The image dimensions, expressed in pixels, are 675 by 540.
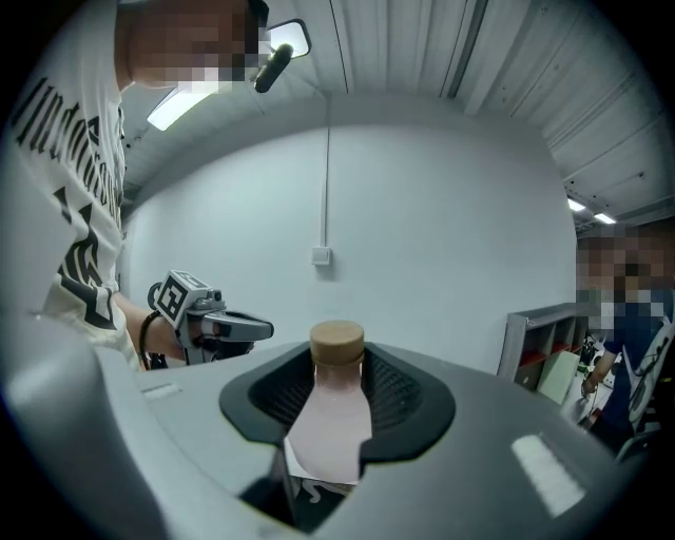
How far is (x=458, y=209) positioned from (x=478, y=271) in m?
0.345

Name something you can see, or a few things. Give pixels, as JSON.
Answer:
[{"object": "bottle", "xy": [331, 423]}]

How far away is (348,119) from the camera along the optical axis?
0.847m

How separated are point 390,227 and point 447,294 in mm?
443

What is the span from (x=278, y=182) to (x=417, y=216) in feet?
2.697

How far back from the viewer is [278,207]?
0.871 metres

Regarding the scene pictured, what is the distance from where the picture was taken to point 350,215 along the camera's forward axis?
0.797 meters

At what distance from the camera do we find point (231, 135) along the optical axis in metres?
1.043

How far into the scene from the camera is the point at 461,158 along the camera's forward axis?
0.717 m

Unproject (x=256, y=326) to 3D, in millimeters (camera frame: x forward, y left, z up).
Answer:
(224, 127, -94)

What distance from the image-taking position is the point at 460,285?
0.687m

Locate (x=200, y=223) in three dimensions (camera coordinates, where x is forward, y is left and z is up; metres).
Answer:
(0.998, 1.077, 0.336)

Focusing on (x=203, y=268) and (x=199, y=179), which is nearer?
(x=203, y=268)

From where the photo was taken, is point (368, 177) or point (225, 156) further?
point (225, 156)

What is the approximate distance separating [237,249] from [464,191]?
1388 mm

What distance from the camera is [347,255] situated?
785 mm

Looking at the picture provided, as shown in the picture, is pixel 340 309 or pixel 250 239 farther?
pixel 250 239

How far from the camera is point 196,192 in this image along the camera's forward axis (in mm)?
1051
